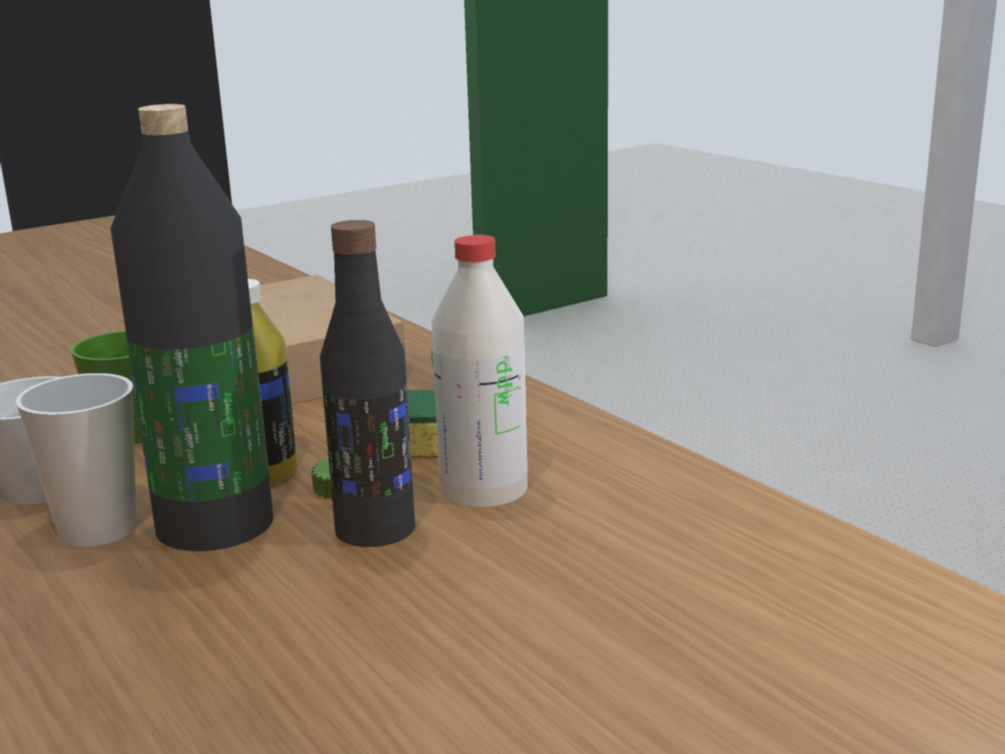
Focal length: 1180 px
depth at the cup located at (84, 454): 837 mm
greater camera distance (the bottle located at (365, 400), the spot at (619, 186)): the spot at (619, 186)
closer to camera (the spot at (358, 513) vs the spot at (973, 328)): the spot at (358, 513)
